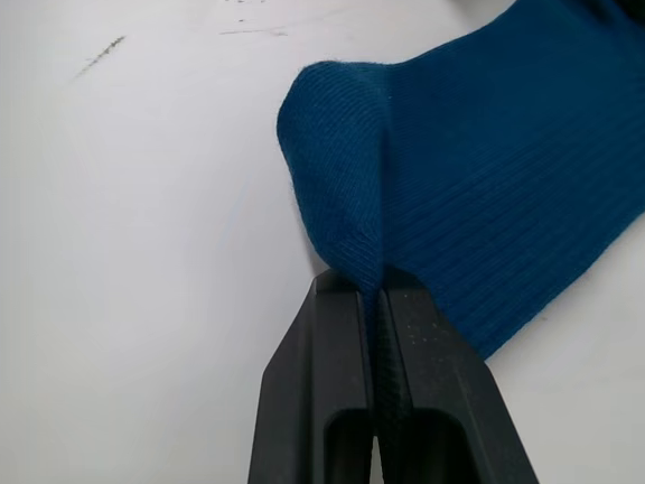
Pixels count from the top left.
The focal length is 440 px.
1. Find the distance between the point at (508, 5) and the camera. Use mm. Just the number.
160
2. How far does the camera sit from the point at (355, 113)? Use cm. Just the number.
10.8
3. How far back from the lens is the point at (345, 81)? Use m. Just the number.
0.113
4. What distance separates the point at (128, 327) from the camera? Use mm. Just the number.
97
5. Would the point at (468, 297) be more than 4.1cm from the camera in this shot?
Yes.
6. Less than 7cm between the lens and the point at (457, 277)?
No.
